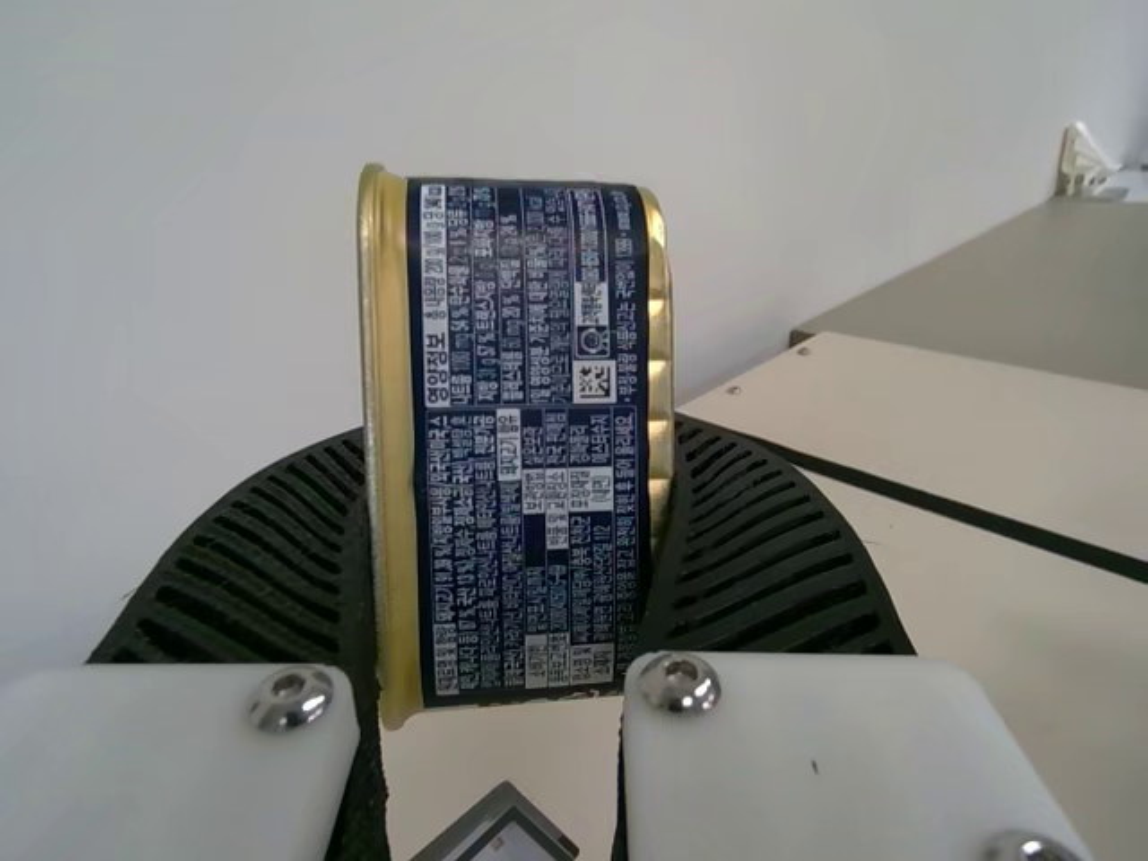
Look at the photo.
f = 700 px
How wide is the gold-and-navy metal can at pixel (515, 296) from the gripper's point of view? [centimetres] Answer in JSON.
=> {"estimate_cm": 4.5}
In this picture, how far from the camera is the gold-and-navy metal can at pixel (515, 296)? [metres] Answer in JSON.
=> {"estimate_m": 0.102}
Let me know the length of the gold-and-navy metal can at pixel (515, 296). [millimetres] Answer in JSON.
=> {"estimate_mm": 78}
